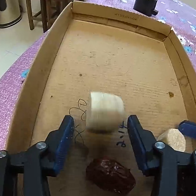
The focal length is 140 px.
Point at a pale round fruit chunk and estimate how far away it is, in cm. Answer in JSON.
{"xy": [104, 113], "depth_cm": 11.2}
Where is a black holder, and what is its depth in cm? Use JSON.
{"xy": [145, 0], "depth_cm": 30.5}
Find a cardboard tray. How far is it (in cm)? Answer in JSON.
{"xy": [59, 29], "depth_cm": 18.4}
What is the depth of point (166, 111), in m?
0.164
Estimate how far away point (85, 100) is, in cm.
15.1
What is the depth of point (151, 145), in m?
0.078
